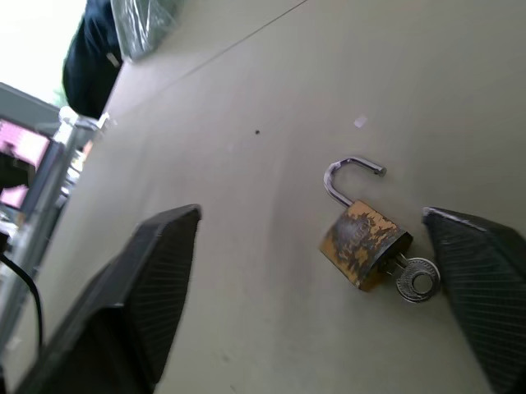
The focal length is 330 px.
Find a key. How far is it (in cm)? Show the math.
Location: (415, 279)
Edges: (409, 301), (430, 260)
Apparent size = sqrt((430 - 409)^2 + (301 - 260)^2) = 46 px
Actual size: about 1.3 cm
Distance = focal length * actual size / apparent size = 330 * 1.3 / 46 = 9.3 cm
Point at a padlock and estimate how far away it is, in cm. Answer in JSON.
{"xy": [364, 243], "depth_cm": 10.0}
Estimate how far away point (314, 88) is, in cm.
16.9
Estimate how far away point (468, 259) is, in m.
0.08
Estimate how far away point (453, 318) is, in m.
0.09
